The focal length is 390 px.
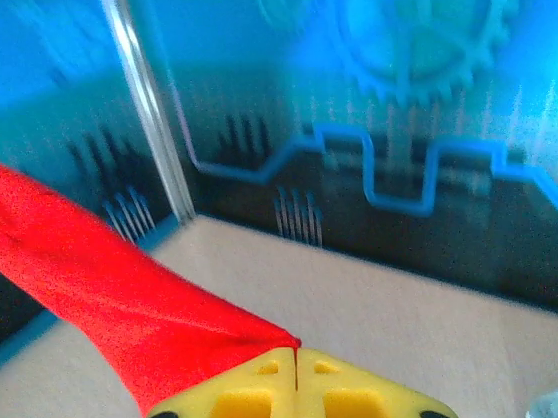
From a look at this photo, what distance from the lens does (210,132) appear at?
36.36 inches

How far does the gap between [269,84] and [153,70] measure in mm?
318

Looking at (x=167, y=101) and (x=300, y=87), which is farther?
(x=167, y=101)

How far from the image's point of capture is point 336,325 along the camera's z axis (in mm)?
709

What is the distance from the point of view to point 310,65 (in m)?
0.698

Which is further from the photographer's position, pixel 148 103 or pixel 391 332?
pixel 148 103

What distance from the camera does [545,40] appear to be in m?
0.497

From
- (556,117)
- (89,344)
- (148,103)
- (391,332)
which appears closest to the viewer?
(556,117)

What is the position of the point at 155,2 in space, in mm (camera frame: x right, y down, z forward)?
(-249, -418, 809)

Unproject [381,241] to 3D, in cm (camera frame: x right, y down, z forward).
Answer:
(21.6, 6.8, 81.5)

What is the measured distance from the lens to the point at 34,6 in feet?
2.397

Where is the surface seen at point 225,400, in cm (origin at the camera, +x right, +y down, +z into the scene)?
(-1.0, 3.5, 7.0)

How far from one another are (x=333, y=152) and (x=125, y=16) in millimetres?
531

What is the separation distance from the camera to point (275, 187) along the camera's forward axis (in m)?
0.903

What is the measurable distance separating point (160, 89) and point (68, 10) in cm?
23.0

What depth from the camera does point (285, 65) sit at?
726 mm

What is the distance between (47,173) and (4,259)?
0.756 m

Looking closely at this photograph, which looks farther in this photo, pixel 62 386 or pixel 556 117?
pixel 62 386

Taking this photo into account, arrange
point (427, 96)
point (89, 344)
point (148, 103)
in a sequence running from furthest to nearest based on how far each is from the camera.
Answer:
point (148, 103) → point (89, 344) → point (427, 96)

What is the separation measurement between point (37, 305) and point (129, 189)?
1.064ft

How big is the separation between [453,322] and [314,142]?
1.388 feet

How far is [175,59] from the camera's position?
2.833 feet

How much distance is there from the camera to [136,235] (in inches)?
40.15
